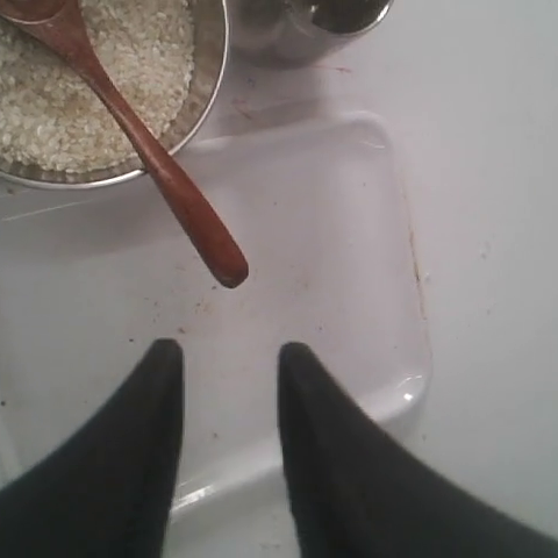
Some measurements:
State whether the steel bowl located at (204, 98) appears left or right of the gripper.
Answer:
Left.
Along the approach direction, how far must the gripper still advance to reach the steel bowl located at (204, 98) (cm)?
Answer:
16.4 cm.
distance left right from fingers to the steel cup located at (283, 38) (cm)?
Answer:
Right by 2.7 cm.
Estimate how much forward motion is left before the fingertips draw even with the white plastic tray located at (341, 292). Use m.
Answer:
0.235 m.
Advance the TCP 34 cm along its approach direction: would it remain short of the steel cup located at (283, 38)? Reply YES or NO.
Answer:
NO.
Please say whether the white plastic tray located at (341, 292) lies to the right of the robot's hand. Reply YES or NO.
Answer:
YES.
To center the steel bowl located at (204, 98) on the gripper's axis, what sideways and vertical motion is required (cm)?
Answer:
Left by 1.1 cm / up by 4.7 cm.
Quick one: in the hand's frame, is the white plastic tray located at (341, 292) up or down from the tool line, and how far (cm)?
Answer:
Down by 8.1 cm.
